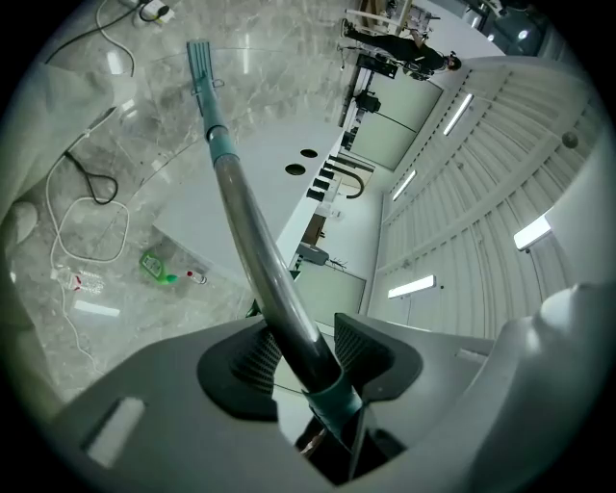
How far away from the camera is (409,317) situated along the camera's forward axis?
2.35m

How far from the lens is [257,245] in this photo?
9.7 centimetres

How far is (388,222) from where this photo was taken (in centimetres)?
473.7

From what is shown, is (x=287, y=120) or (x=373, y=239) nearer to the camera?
(x=287, y=120)

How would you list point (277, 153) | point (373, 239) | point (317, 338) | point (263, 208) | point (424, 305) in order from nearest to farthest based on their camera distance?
point (317, 338) < point (263, 208) < point (277, 153) < point (424, 305) < point (373, 239)

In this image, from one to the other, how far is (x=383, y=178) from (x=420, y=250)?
13.424ft

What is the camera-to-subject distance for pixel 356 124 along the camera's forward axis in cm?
411.0

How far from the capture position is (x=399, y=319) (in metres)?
2.54

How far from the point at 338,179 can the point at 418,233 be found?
3388 millimetres

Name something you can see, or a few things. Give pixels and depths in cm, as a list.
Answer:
- dark pole (253, 231): 9.9 cm

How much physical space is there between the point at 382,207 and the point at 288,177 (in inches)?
228.59

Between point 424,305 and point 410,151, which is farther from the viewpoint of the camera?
point 410,151

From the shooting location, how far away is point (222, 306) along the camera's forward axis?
155.1cm

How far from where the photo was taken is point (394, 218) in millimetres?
4457

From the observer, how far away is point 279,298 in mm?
91

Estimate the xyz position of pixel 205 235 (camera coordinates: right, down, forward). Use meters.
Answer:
(-0.385, -0.038, 0.481)

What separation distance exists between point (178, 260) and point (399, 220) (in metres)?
5.06

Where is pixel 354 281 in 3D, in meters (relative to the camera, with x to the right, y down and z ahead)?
(1.394, 1.078, 4.138)
